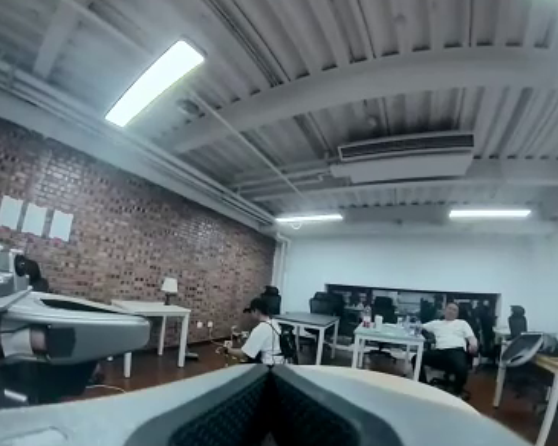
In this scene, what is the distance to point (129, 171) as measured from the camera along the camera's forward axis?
8.436 ft

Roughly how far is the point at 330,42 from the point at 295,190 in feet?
6.72

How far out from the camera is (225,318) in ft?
13.48

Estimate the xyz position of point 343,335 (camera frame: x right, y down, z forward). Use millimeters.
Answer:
(1435, 2437, 4599)

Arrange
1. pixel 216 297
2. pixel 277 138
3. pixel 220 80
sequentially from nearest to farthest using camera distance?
pixel 220 80
pixel 277 138
pixel 216 297

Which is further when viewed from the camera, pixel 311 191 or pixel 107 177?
pixel 311 191

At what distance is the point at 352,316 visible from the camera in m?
4.61

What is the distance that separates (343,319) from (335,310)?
0.35m

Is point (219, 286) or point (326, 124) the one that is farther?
point (219, 286)

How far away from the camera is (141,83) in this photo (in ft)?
4.39

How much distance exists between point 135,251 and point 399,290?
471.8 cm

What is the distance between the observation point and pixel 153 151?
8.266 ft

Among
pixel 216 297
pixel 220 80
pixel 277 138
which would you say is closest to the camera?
pixel 220 80

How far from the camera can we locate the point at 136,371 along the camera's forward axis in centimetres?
201.7

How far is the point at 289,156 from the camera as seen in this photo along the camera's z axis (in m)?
3.24

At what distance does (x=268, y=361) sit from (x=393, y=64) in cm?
276.8

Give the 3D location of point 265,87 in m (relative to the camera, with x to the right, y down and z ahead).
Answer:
(-0.124, -1.324, 2.116)

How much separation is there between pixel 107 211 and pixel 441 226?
5.13 metres

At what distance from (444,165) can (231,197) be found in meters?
3.02

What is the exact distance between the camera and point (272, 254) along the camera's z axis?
18.733 feet

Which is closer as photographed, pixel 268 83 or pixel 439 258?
pixel 268 83

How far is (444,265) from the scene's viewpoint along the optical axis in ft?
12.81

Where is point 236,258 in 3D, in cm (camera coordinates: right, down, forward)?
(-85.3, 71.1, 448.3)
